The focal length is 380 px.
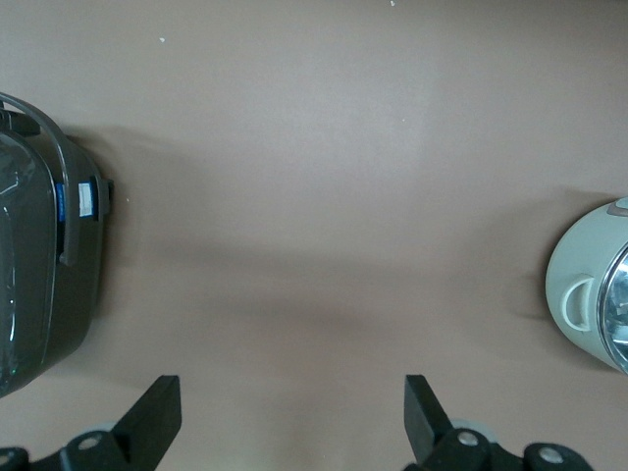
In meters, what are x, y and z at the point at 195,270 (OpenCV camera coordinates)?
(-0.193, 0.049, 0.606)

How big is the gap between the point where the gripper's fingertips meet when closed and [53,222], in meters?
0.42

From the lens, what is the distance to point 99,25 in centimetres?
55.2

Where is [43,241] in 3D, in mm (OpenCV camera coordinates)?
(-319, 3, 440)

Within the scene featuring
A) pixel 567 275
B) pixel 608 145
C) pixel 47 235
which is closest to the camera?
pixel 47 235

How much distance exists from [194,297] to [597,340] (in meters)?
0.57

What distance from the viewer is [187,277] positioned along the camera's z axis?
1.994 ft

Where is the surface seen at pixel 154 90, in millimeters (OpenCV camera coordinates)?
(-243, -223, 565)

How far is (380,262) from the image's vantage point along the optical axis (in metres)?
0.60

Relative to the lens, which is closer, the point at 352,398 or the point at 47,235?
the point at 47,235

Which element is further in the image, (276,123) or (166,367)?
(166,367)

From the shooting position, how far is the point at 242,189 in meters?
0.58

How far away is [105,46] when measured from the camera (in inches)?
21.92

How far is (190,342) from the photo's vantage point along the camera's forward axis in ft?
2.05

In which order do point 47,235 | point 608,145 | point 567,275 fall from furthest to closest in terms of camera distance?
1. point 608,145
2. point 567,275
3. point 47,235

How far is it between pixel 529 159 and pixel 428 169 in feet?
0.50

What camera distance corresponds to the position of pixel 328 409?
2.089 feet

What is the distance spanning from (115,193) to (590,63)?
734 millimetres

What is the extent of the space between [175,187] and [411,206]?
0.36m

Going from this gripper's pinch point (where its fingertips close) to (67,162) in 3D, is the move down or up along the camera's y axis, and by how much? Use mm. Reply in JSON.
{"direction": "up", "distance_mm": 153}

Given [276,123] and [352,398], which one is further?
[352,398]

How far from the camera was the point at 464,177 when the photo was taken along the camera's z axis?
0.57 metres

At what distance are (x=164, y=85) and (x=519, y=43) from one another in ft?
1.72

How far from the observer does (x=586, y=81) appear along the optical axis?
0.55 metres

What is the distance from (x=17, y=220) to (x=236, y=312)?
0.32 metres

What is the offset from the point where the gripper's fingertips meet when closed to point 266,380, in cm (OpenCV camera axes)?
(-7.4, 17.2, 46.7)

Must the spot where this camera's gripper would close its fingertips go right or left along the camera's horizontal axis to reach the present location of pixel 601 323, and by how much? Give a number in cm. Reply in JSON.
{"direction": "right", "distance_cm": 36.0}
